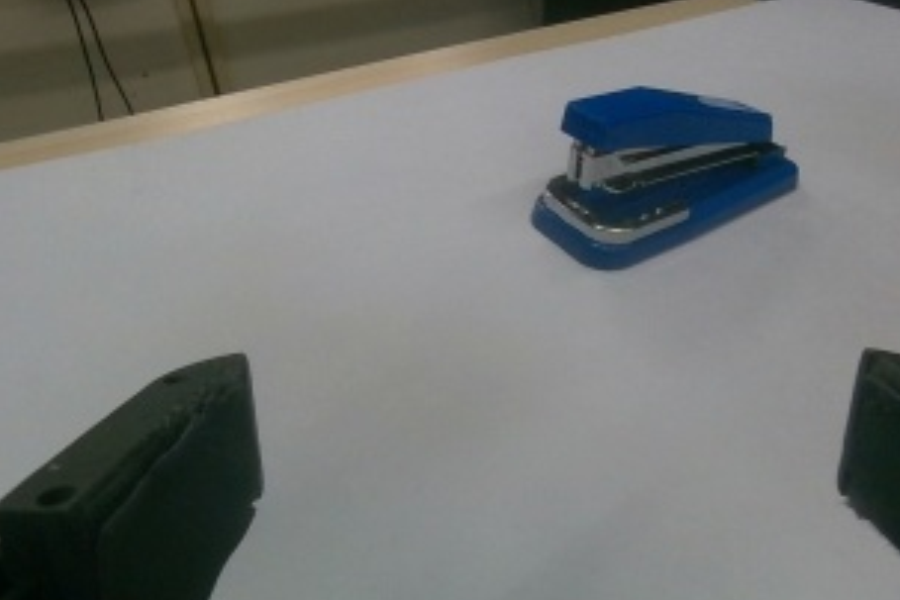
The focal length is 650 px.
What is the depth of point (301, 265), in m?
0.272
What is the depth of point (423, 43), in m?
1.639
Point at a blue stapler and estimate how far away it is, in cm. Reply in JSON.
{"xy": [678, 161], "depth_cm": 28.4}
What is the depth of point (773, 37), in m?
0.483
